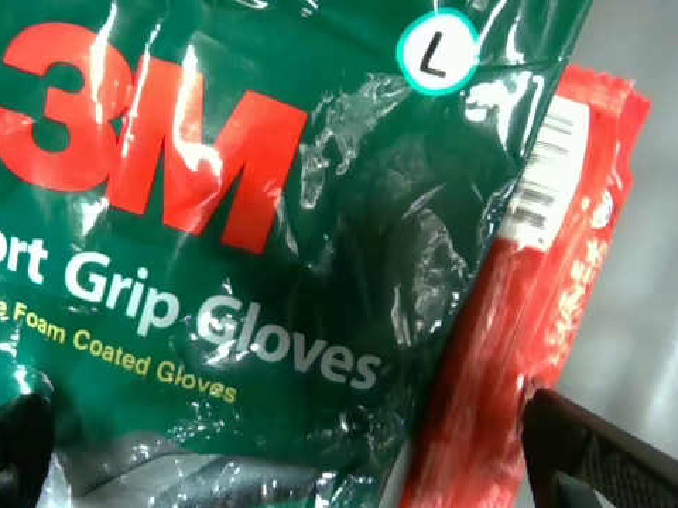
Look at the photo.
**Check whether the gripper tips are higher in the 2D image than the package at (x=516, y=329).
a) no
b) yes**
a)

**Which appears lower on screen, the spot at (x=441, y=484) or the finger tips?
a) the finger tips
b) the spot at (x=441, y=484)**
b)

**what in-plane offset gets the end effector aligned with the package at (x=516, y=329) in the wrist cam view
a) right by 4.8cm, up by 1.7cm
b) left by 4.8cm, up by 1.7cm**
a)

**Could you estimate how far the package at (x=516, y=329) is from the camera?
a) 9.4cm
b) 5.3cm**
a)

